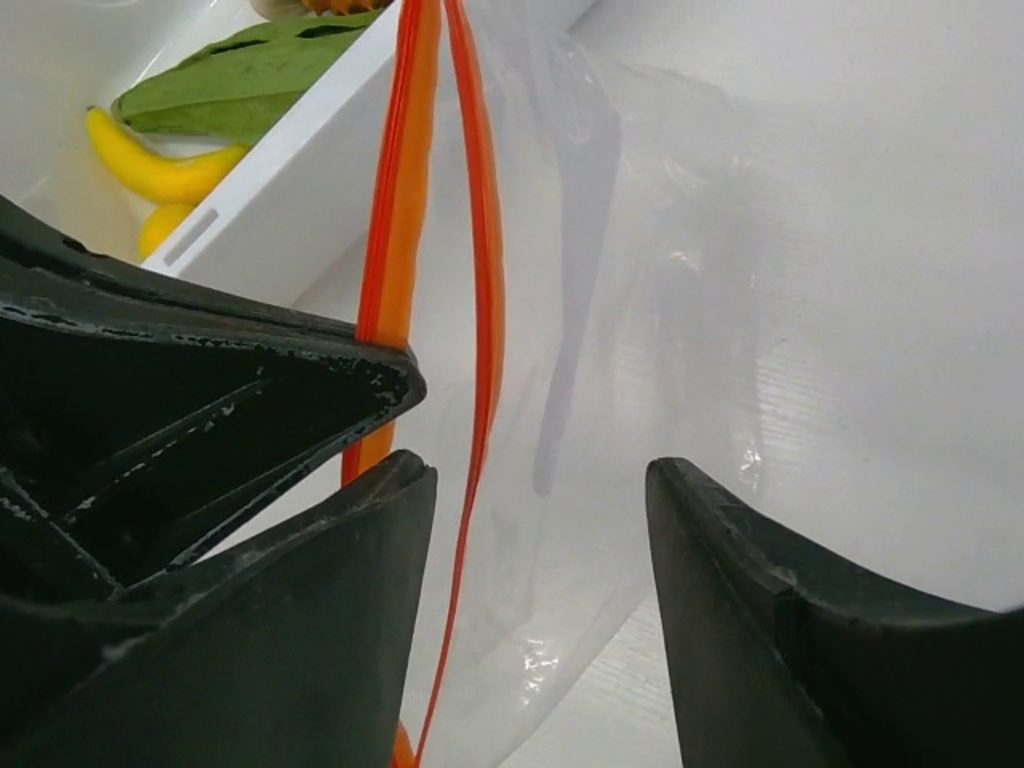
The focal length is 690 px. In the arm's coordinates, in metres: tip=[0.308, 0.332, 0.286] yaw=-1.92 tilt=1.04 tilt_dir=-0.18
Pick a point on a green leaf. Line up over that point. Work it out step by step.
Green leaf: at (221, 96)
Spot straight below the gripper: (666, 476)
Error right in the image ~ -0.293 m
Error up in the image ~ 0.256 m
Image right, in the arm's axes = (cos(yaw), sin(yaw)) = (cos(-1.92), sin(-1.92)) = (-0.342, -0.940)
Image up, in the arm's axes = (-sin(yaw), cos(yaw)) = (0.940, -0.342)
Move = error right * image right + error up * image up = -0.293 * (-0.342, -0.940) + 0.256 * (0.940, -0.342) = (0.341, 0.188) m
New position = tip + move = (0.308, 0.332) + (0.341, 0.188) = (0.649, 0.520) m
Distance to move = sqrt(0.341**2 + 0.188**2) = 0.389 m
Lined up to begin with (within 0.02 m)? 0.389 >= 0.02, so no
